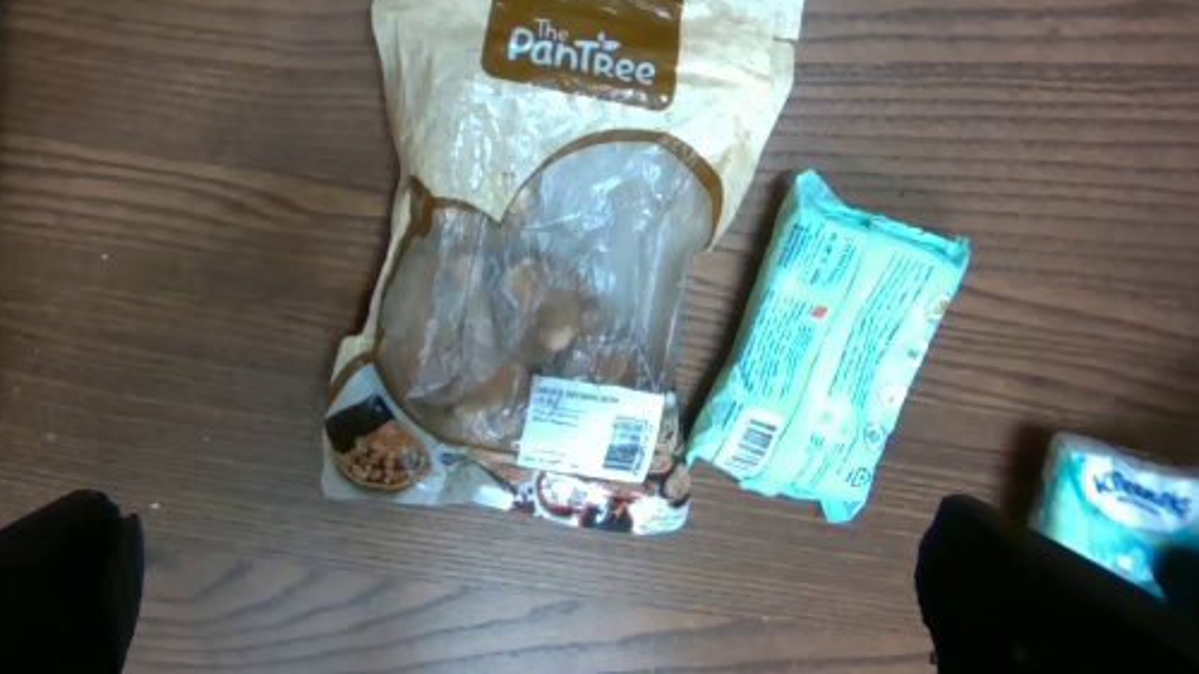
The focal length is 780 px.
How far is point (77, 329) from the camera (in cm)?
31.5
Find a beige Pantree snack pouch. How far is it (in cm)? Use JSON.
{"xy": [588, 65], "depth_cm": 28.0}
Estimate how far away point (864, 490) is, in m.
0.311
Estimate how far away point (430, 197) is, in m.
0.280
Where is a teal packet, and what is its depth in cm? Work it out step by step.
Position in the image: (862, 274)
Edges: (764, 493), (883, 216)
Span in pixels = √((883 - 764)² + (493 - 216)²) = 301 px
Physical span ≈ 11.8 cm
Depth = focal length × physical span / span in pixels = 780 × 11.8 / 301 = 30.6 cm
